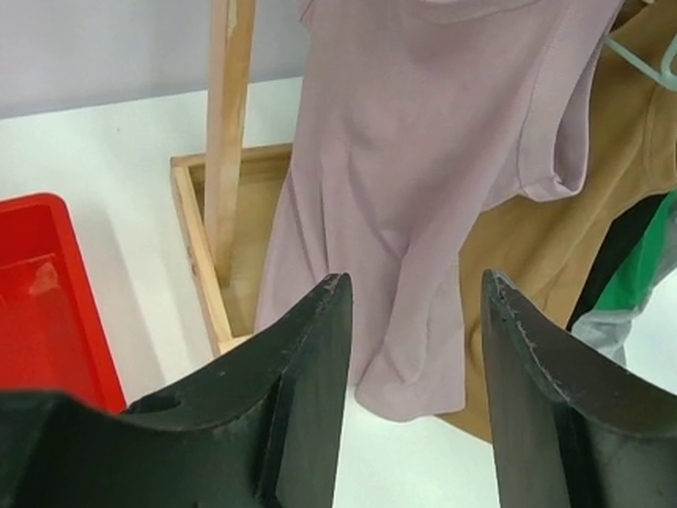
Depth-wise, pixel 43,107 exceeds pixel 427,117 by 32 cm.
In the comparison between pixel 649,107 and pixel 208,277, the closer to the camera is pixel 649,107.
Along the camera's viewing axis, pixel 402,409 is 60 cm out.
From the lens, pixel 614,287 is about 70 cm away.
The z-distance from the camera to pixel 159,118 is 78 cm.
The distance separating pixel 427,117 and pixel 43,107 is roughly 52 cm.
